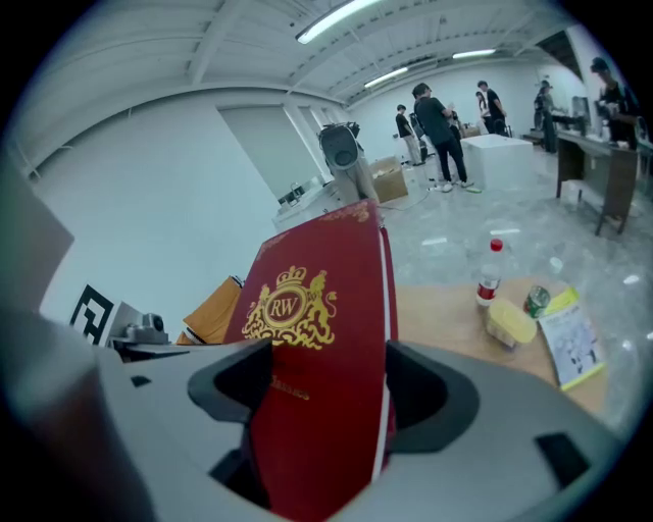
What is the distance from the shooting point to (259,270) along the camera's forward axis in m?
0.138

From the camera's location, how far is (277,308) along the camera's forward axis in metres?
0.109

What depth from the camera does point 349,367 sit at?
6.9 cm

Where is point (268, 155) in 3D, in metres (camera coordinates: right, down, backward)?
(-0.842, -1.582, -1.876)

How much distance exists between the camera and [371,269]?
0.094m

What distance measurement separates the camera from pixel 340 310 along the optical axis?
90 millimetres

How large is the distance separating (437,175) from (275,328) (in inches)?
140.96

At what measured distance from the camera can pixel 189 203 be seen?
3.458 feet

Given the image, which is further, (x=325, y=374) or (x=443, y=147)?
(x=443, y=147)

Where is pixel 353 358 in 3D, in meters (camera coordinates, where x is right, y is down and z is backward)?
(0.013, 0.048, -0.071)

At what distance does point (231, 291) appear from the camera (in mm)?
1177

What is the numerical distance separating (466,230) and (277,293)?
173.9 cm

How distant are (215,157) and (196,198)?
0.518 m

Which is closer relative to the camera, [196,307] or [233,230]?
[196,307]

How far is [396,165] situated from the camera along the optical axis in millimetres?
2260

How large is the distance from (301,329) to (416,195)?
281.2 centimetres

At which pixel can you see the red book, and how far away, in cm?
(315, 357), 8.0 cm

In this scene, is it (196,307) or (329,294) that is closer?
(329,294)
